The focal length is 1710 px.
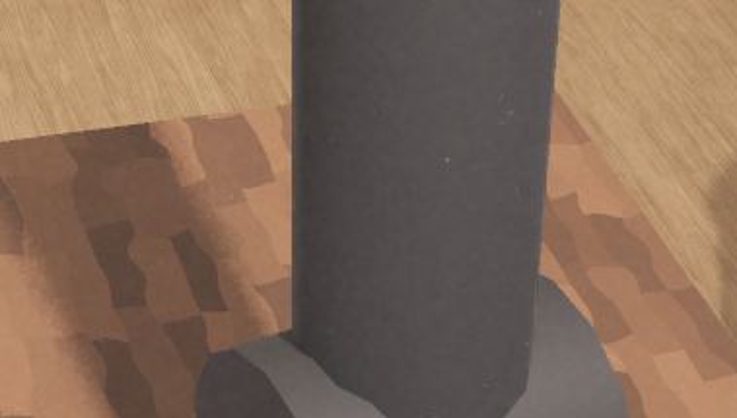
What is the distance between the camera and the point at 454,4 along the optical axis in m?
0.44

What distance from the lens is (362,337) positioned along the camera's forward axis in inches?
19.51

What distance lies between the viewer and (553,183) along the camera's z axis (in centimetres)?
88.8

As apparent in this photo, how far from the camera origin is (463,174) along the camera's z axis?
1.526ft

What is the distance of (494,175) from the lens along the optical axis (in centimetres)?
47.1

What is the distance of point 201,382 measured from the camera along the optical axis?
0.56 m

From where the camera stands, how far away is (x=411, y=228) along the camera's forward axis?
473 mm

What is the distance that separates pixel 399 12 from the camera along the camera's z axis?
1.444ft
